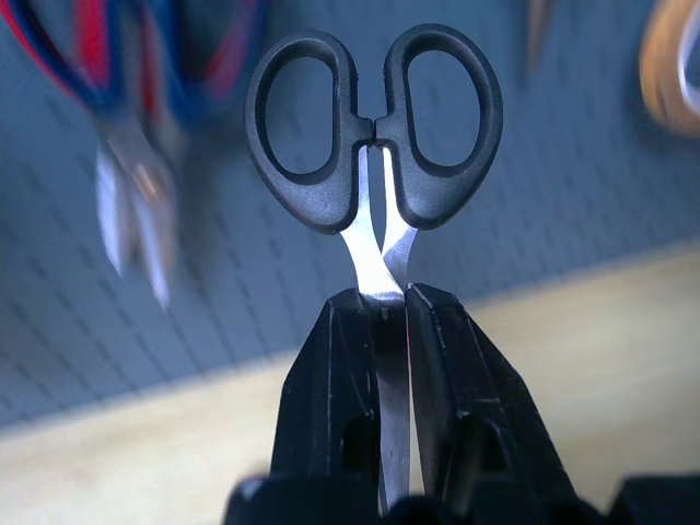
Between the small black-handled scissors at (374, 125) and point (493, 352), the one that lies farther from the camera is the small black-handled scissors at (374, 125).
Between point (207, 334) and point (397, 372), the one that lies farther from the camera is point (207, 334).
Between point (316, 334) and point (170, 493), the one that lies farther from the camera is point (170, 493).
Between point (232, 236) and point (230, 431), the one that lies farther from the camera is point (230, 431).
